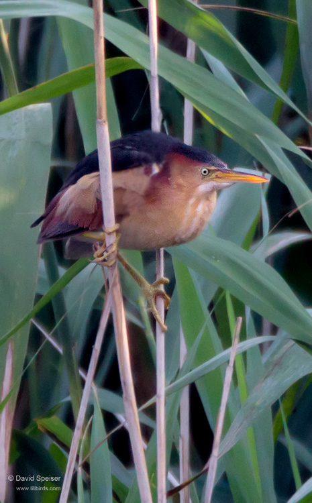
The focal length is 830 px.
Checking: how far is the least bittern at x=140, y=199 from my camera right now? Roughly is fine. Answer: 75 centimeters
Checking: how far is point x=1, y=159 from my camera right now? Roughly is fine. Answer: 79 centimeters
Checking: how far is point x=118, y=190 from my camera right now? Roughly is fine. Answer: 76 centimeters
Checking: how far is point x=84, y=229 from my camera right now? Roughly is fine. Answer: 76 centimeters
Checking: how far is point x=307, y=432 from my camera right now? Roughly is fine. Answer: 95 centimeters
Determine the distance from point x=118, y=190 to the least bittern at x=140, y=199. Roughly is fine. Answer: 2 centimeters
